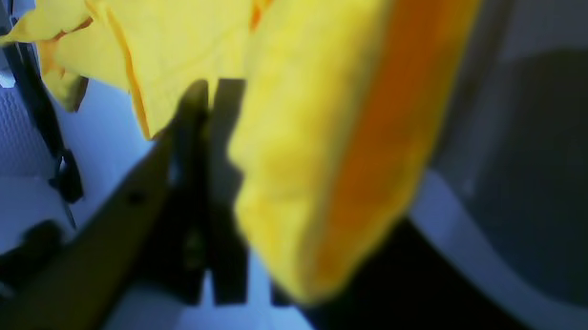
<question>Find out if the point at (517,20) is farther than 6 inches from the camera</question>
<answer>No.</answer>
<question>I need the actual distance from the point at (118,245) to the point at (566,117), not the on-screen one. In inches, please. A rough figure will do. Don't use digits.</question>
<answer>Three inches.</answer>
<question>What is the distance between the point at (517,20) and the point at (51,294), measured point to point, in inches? A rough figure will do. Don't use digits.</question>
<answer>Three inches.</answer>
